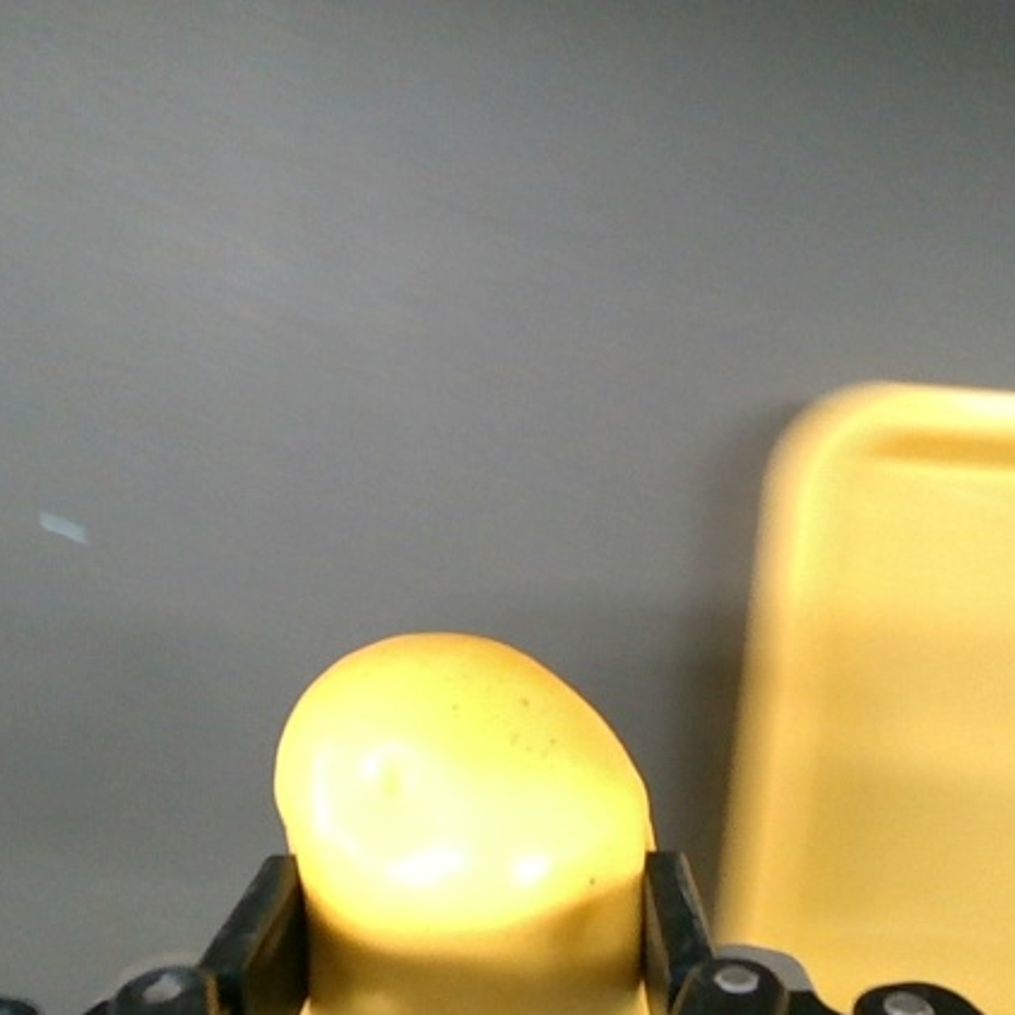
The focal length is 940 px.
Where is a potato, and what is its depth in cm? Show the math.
Position in the image: (458, 821)
Opposite edges: (306, 911), (643, 877)
Size in the image = √((643 − 306)² + (911 − 877)²) = 339 px
Physical size ≈ 5.4 cm
Distance from the camera = focal length × physical size ÷ size in the image = 940 × 5.4 ÷ 339 = 15.0 cm
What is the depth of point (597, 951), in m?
0.147
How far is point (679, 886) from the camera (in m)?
0.143
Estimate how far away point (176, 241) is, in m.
0.305
